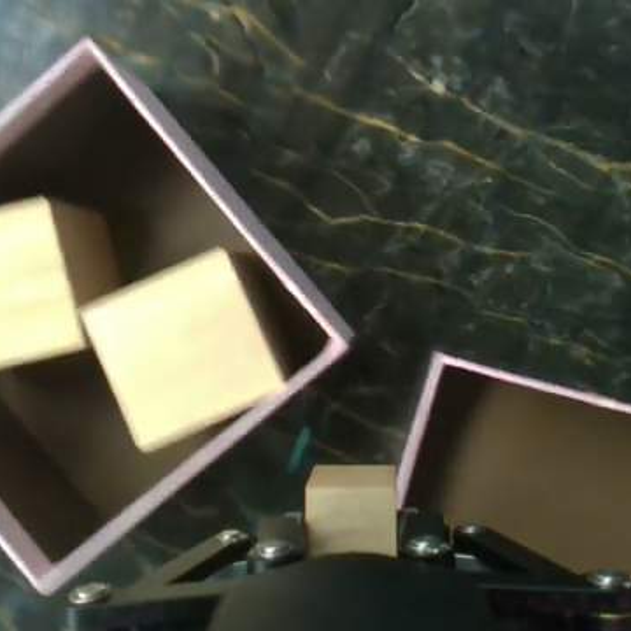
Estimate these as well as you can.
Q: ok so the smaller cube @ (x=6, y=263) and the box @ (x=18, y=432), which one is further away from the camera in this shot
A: The box sits farther back.
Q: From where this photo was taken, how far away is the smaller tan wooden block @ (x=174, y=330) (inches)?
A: Maybe 11.8 inches.
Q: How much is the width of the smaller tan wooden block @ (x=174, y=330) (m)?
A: My estimate is 0.061 metres.
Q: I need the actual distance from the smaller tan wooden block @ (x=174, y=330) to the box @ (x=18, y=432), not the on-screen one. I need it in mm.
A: About 107 millimetres apart.
